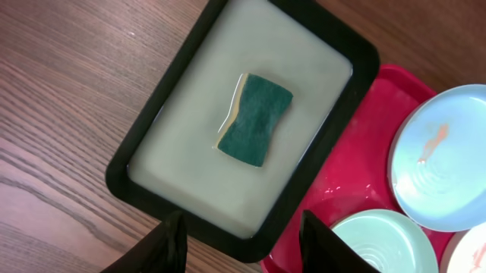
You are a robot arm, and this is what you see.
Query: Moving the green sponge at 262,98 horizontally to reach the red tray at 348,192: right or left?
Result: right
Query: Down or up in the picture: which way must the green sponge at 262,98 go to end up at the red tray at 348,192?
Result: down
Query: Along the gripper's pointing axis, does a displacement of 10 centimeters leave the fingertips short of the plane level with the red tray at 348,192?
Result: yes
